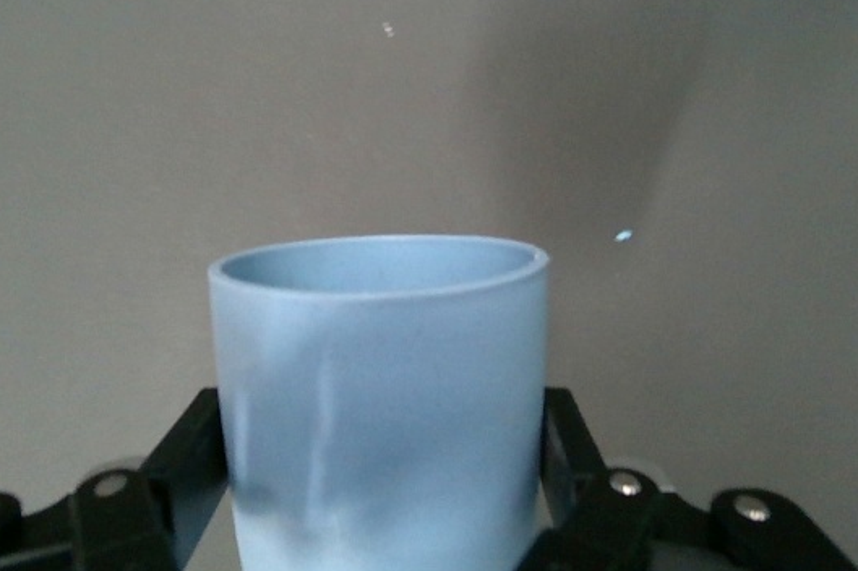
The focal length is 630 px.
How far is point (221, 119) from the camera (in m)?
0.302
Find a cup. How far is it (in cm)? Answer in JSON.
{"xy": [380, 359], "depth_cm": 10.9}
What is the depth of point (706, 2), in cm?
28.8
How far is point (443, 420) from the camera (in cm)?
11.3
